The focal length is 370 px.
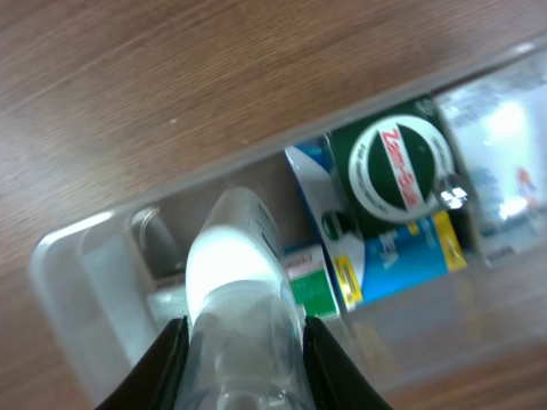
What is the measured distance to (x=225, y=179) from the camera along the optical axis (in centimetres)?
26.2

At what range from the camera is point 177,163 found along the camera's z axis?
25.9cm

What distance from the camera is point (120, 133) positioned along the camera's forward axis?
25.4 cm

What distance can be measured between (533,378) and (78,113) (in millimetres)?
396

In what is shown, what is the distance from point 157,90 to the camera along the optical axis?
0.250 metres

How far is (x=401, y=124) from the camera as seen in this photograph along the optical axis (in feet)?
0.652

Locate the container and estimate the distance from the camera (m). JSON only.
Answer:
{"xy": [72, 268], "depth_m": 0.268}

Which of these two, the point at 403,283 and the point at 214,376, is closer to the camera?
the point at 214,376

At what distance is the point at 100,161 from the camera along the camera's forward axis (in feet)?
0.841

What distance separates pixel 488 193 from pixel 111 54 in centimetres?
25.6

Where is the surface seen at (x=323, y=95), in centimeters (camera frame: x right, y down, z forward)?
(3.3, -7.5, 25.5)

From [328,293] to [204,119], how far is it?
0.144 meters

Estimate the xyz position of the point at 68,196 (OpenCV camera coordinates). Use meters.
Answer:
(-0.149, -0.006, 0.259)

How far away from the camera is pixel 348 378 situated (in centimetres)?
6.4

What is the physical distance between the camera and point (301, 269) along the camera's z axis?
9.40 inches

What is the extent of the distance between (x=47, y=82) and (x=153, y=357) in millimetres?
250

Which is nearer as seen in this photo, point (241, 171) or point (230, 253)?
point (230, 253)

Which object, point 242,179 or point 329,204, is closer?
point 329,204
